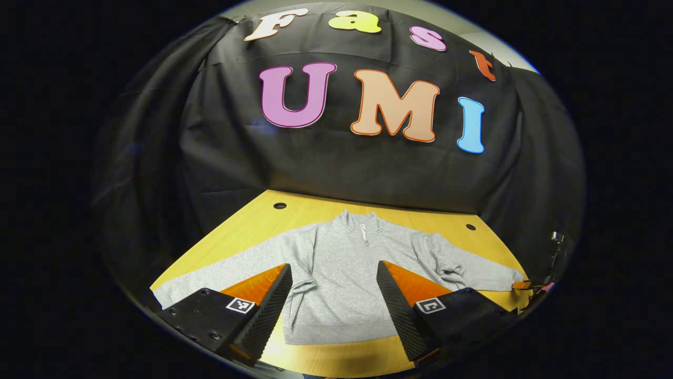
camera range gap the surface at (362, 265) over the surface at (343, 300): 4.4in
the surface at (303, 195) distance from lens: 28.8in
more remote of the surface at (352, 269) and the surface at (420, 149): The surface at (420, 149)
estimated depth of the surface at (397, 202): 26.1in
